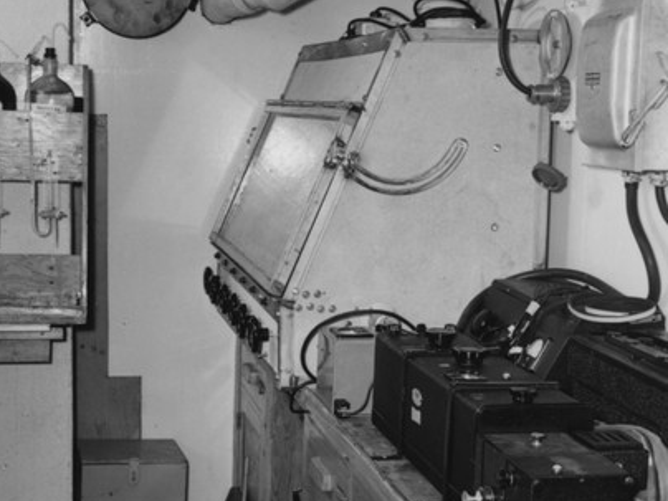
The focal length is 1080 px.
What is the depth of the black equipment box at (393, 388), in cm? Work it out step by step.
Edges: (453, 327), (392, 445)
Physical size ≈ 29.8 cm
Size in the image = √((453 - 392)² + (445 - 327)²) = 133 px
Depth = focal length × physical size / size in the image = 1080 × 29.8 / 133 = 242.0 cm
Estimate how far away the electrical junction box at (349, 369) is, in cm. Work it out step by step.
Edges: (353, 325), (350, 412)
Physical size ≈ 21.4 cm
Size in the image = √((353 - 350)² + (412 - 325)²) = 87 px
Depth = focal length × physical size / size in the image = 1080 × 21.4 / 87 = 265.7 cm
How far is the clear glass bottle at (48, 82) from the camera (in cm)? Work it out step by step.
Edges: (51, 46), (51, 105)
Physical size ≈ 19.4 cm
Size in the image = 105 - 46 = 59 px
Depth = focal length × physical size / size in the image = 1080 × 19.4 / 59 = 355.1 cm
